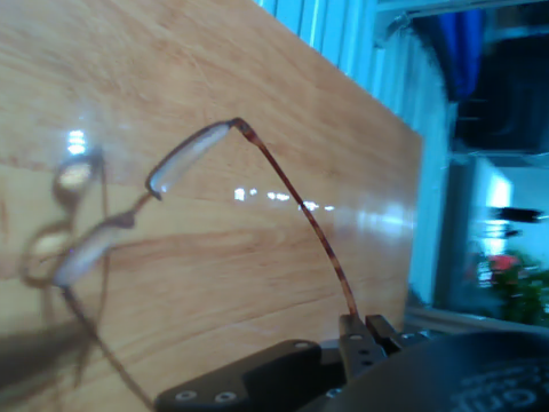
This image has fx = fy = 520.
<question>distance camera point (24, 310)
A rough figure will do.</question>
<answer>about 27 cm</answer>
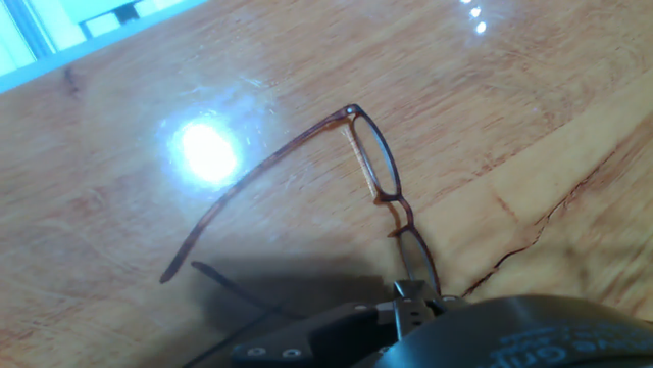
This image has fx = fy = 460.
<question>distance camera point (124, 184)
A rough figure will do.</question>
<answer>about 24 cm</answer>
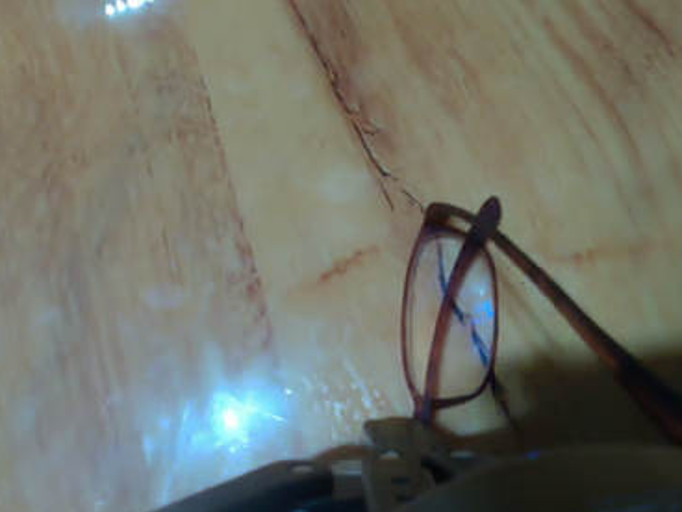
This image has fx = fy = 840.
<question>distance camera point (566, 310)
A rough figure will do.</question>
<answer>about 25 cm</answer>
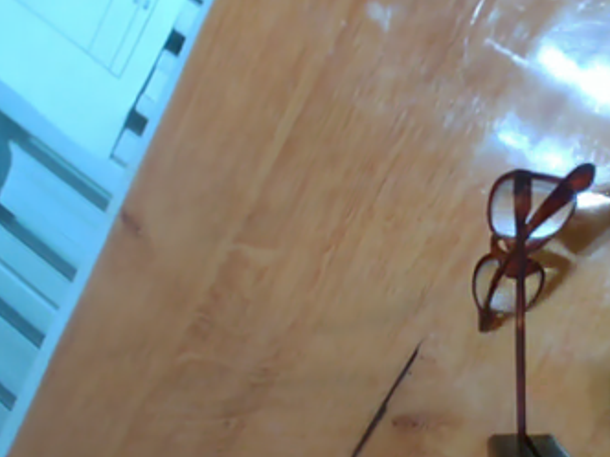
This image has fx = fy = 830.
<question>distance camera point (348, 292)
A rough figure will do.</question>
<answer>about 38 cm</answer>
